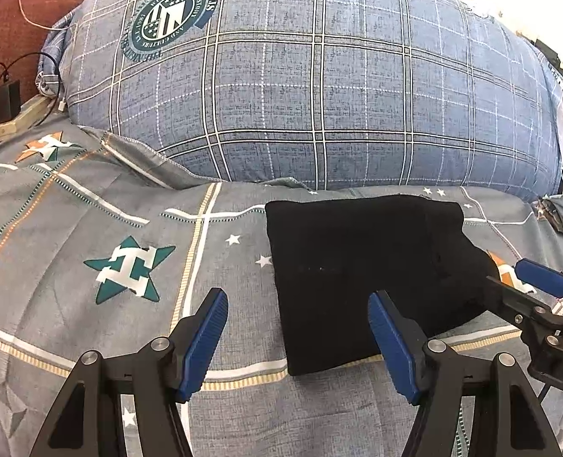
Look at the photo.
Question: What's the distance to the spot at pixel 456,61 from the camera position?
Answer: Close to 32.8cm.

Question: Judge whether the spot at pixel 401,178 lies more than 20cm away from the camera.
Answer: yes

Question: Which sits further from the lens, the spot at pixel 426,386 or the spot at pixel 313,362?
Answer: The spot at pixel 313,362 is more distant.

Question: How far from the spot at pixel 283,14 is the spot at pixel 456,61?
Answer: 32.5cm or so.

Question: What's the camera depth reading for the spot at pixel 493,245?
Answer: Around 29.2cm.

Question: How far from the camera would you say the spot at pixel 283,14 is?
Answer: About 28.8cm.

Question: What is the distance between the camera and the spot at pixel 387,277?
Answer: I'd say 17.8cm.

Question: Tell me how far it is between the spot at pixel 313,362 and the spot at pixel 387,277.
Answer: Straight line: 8.2cm.

